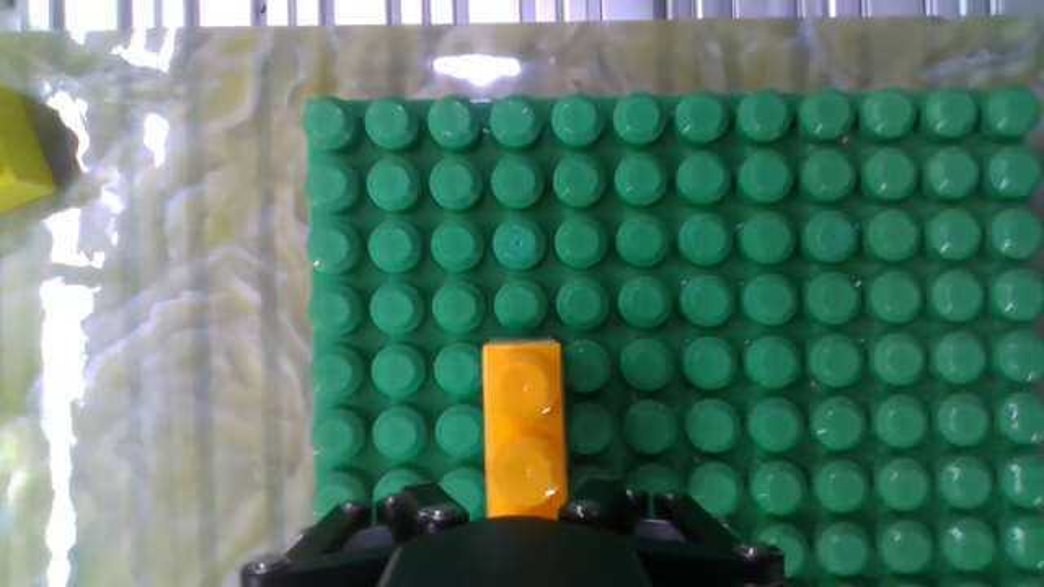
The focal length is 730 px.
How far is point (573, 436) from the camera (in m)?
0.37
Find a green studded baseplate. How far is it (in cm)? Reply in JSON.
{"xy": [762, 245], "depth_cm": 37.5}
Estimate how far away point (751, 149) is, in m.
0.38
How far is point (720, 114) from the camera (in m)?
0.37
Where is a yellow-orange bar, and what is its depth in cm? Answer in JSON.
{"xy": [524, 406], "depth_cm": 27.9}
